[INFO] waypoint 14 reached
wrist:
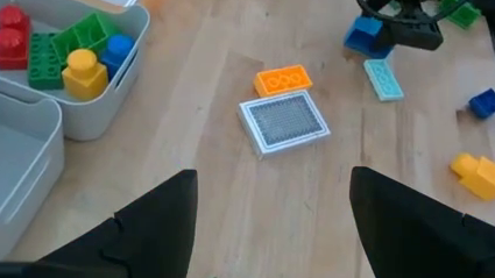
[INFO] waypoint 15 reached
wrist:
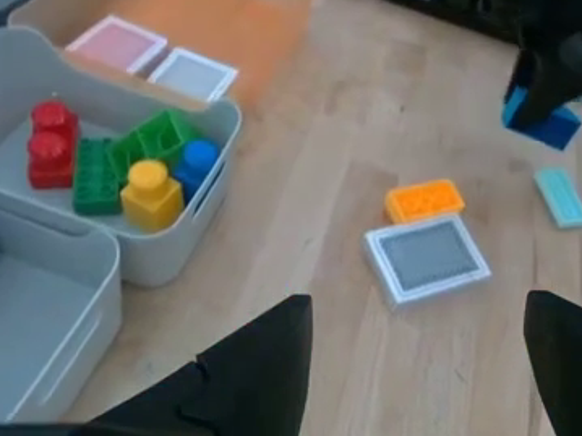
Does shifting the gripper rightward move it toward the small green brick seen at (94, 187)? No
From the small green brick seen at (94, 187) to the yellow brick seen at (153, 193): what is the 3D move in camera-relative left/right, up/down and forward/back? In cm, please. 5.6 centimetres to the right, 0.6 centimetres down and 2.7 centimetres back
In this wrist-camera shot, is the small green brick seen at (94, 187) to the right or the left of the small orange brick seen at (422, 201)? Left
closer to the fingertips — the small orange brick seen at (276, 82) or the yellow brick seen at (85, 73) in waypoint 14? The yellow brick
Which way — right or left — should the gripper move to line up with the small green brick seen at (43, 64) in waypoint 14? Left
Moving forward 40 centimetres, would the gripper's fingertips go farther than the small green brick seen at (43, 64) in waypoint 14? Yes
